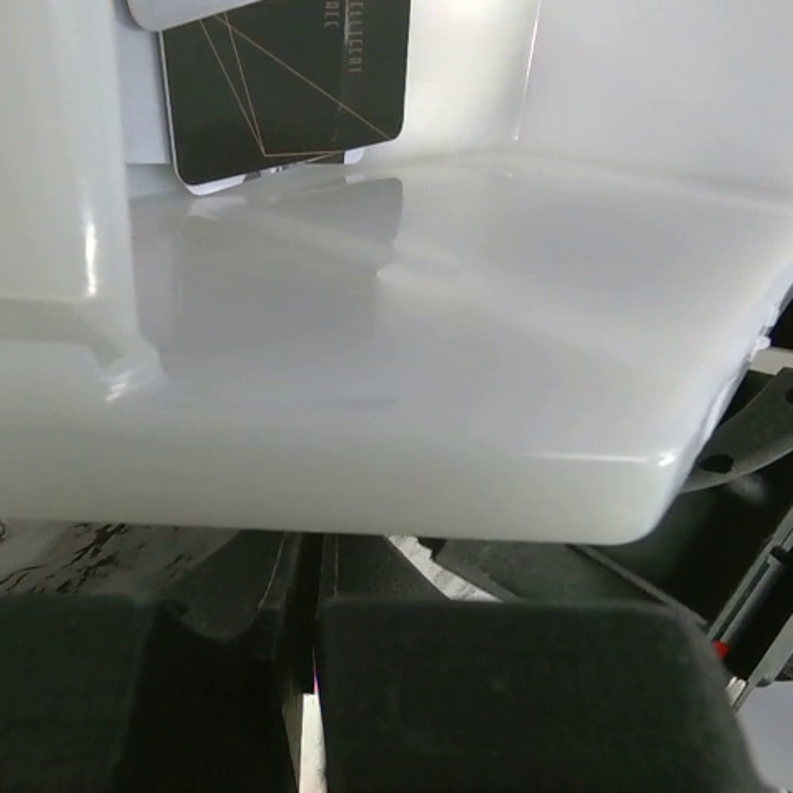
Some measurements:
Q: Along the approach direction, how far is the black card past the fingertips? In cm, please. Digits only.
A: 2.2
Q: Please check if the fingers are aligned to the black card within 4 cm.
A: no
